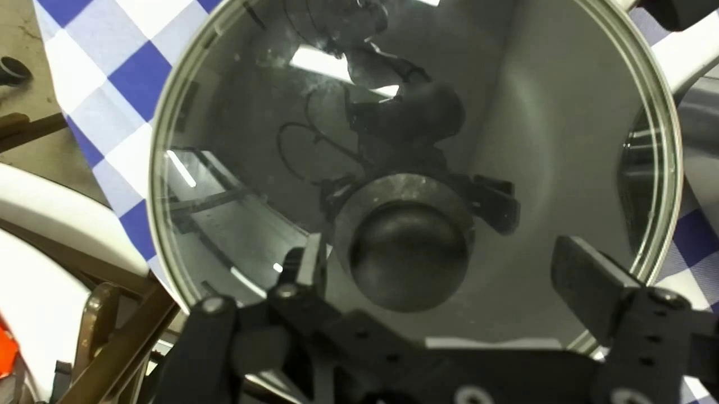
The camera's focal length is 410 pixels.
Operator: how far the knob located at x=410, y=258 from pixel x=41, y=246
Tell me briefly.
Robot: roughly 73.7 centimeters
Operator: Depth to pixel x=59, y=19, please. Tell me briefly.
Robot: Roughly 28.4 centimeters.
